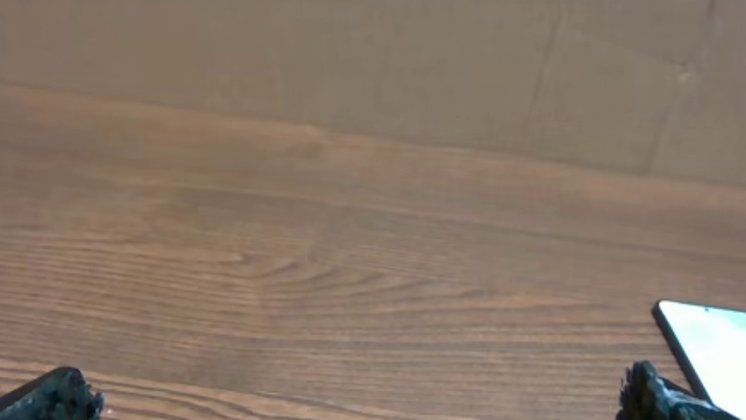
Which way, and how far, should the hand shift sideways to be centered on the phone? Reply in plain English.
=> I need to move sideways to line up with the phone, and the move is 23.6 cm to the right.
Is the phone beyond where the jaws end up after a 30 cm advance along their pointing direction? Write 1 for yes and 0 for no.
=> 0
